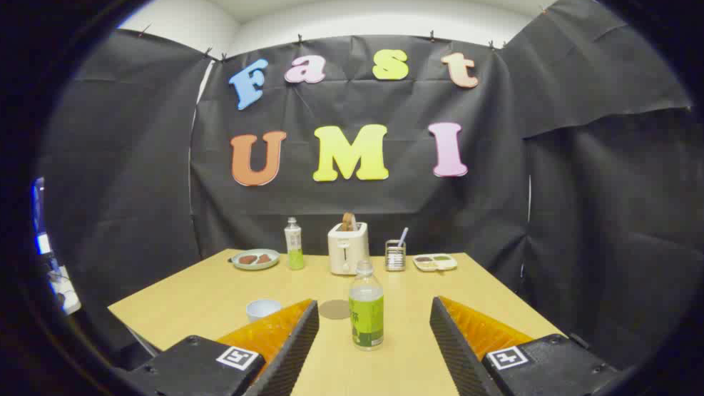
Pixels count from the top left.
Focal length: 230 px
Q: Depth estimate for the point at column 199, row 106, please. Give it in inches. Return JSON.
A: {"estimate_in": 44.1}
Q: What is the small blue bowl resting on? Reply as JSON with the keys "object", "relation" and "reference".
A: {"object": "small blue bowl", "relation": "on", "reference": "table"}
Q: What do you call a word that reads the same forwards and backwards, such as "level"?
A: A word that reads the same in both directions is called a palindrome.
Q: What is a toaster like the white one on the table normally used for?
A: It is normally used for browning slices of bread with heat.
Q: Looking at this photo, what's the depth of the wooden table at column 406, row 367? Give it in inches. Return JSON.
A: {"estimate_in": 10.6}
Q: Is the small pale blue cup at column 262, row 309 farther from the camera than the round brown coaster at column 334, row 309? Return JSON.
A: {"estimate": false}
Q: How far from the camera would you say the divided dish at column 435, row 262 is? Give it in inches. Return JSON.
A: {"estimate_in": 30.2}
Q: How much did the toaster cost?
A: The photo doesn't show what the toaster cost, so I can't tell.
